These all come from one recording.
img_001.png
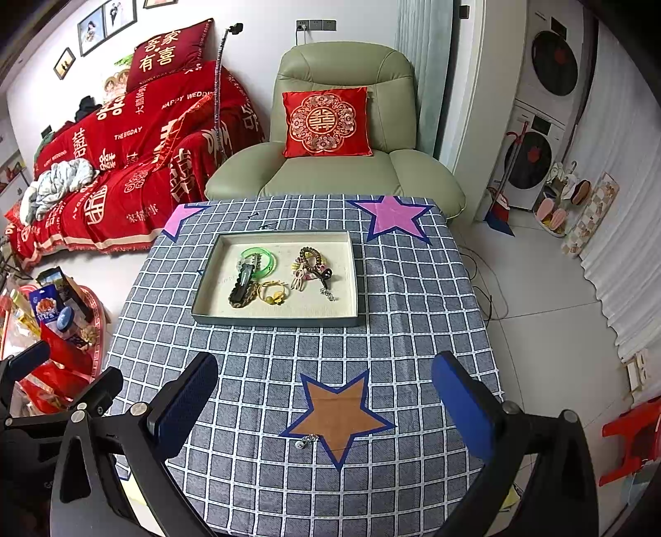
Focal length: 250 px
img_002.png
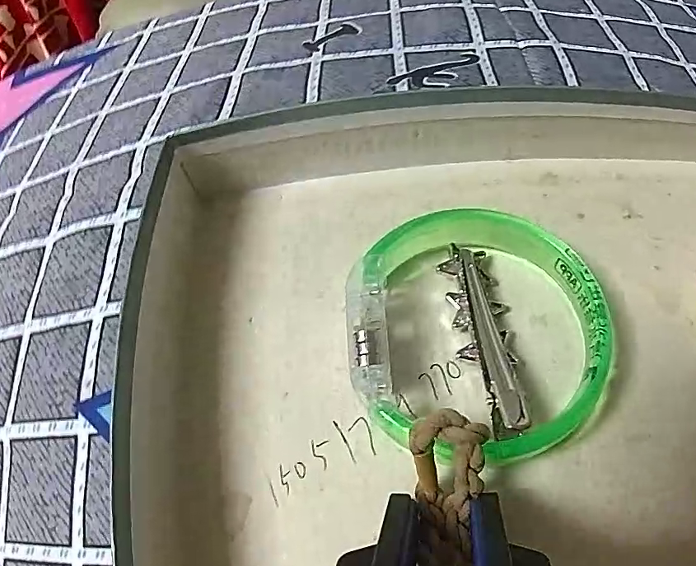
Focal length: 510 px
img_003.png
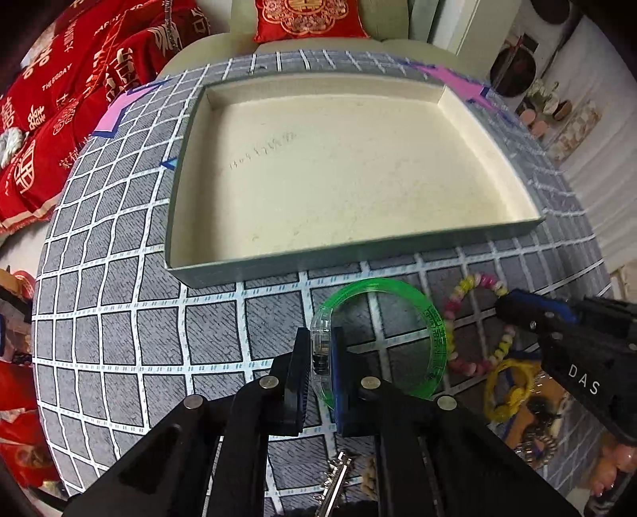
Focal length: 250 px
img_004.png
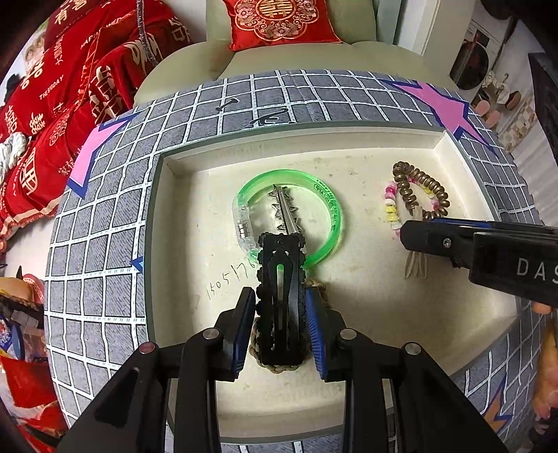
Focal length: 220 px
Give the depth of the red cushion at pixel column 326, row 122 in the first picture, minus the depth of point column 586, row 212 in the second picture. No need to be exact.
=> 82 cm
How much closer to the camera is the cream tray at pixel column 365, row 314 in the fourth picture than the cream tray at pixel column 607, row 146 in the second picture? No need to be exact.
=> 4 cm
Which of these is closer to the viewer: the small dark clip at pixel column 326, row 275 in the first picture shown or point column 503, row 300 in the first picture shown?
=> the small dark clip at pixel column 326, row 275 in the first picture shown
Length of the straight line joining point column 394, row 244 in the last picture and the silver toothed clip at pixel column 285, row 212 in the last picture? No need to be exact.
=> 9 cm
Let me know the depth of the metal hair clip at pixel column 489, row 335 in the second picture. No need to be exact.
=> 14 cm
